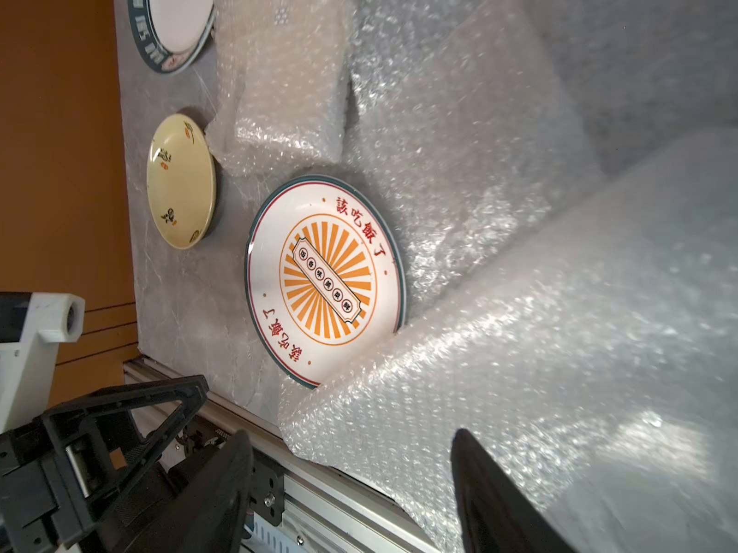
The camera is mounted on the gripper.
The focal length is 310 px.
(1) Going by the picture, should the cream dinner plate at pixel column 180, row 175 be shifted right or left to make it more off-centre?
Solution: left
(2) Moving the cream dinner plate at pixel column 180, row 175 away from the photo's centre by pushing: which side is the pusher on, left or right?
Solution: right
